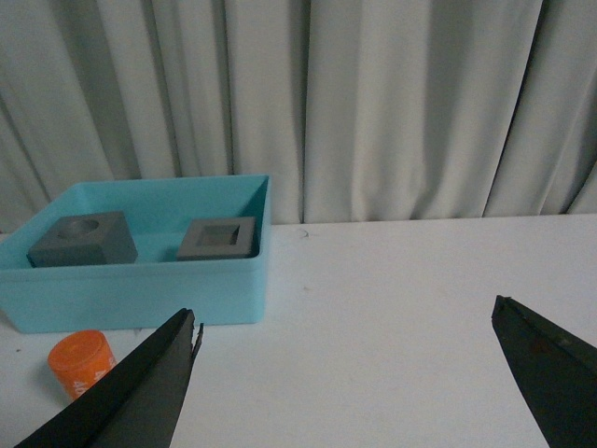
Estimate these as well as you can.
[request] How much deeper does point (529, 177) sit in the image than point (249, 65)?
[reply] Roughly 10.5 cm
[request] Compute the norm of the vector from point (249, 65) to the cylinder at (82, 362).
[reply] Roughly 40.5 cm
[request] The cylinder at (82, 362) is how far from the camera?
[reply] Roughly 31.5 cm
